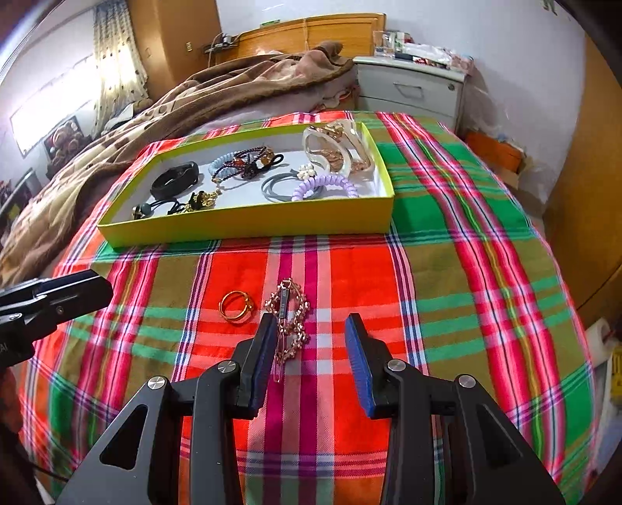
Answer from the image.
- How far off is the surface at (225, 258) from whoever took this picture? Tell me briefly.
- 16 cm from the camera.
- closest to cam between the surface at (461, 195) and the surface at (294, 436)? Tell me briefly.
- Looks like the surface at (294, 436).
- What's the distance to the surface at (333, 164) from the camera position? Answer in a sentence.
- It's about 21 cm away.
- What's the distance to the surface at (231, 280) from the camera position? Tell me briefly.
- Looks like 15 cm.
